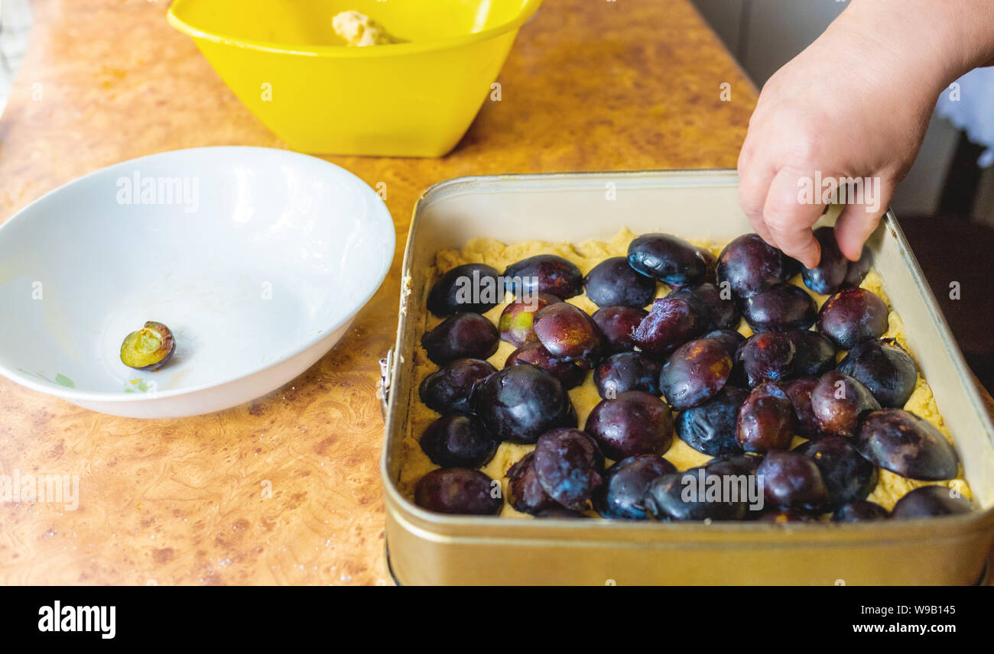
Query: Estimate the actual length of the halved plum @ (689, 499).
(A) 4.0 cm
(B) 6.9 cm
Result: A
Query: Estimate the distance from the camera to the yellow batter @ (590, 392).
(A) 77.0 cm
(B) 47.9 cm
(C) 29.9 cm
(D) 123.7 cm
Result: B
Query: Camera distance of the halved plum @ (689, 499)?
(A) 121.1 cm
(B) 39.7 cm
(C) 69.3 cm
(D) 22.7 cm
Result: B
